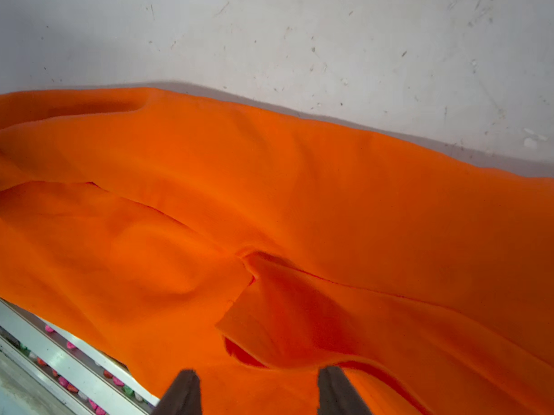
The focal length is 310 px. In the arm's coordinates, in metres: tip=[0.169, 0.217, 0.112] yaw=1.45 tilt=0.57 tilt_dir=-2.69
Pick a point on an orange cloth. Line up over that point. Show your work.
Orange cloth: at (187, 225)
Going straight down, the gripper lands at: (311, 301)
Gap right in the image ≈ -0.078 m
Gap up in the image ≈ 0.043 m
Image right, in the arm's axes = (cos(yaw), sin(yaw)) = (cos(1.45), sin(1.45)) = (0.121, 0.993)
Image up, in the arm's axes = (-sin(yaw), cos(yaw)) = (-0.993, 0.121)
Move = gap right × image right + gap up × image up = -0.078 × (0.121, 0.993) + 0.043 × (-0.993, 0.121) = (-0.052, -0.072) m
Goal = tip + move = (0.169, 0.217) + (-0.052, -0.072) = (0.117, 0.145) m
Distance to move = √((-0.052)² + (-0.072)²) = 0.089 m
Already lined up (within 0.02 m)? 0.089 ≥ 0.02, so no
